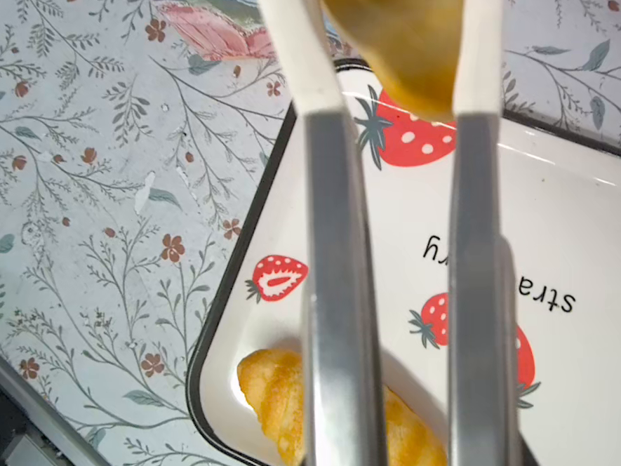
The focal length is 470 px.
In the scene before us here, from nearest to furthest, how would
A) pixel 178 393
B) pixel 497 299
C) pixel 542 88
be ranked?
pixel 497 299, pixel 542 88, pixel 178 393

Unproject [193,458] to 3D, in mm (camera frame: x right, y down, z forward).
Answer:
(-74, 143, 368)

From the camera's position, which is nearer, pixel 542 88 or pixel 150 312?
pixel 542 88

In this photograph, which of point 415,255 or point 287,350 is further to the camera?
point 287,350

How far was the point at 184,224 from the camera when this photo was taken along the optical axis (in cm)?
38.2

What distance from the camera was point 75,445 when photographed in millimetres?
394

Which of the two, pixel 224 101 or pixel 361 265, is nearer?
pixel 361 265

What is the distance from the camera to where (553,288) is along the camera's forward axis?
0.30m

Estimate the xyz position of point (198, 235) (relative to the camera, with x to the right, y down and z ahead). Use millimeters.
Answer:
(-77, -1, 378)

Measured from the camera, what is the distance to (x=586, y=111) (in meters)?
0.30

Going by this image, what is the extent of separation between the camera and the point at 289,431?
30.0 cm

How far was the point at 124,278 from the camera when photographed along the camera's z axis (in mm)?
393

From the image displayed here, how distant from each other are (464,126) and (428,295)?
0.27 meters

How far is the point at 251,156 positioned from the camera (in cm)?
37.1

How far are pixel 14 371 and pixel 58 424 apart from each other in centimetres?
5.1

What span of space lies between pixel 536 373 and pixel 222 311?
0.22 m

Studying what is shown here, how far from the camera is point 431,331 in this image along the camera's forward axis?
321 millimetres

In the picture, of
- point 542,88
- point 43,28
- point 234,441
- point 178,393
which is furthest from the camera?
point 43,28

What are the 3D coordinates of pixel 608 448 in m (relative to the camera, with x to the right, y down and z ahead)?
(0.192, 0.131, 0.282)

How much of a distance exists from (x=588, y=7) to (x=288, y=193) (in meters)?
0.26

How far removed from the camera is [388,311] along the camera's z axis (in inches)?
13.00

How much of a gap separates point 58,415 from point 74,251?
0.11 meters

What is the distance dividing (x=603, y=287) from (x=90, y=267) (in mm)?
371
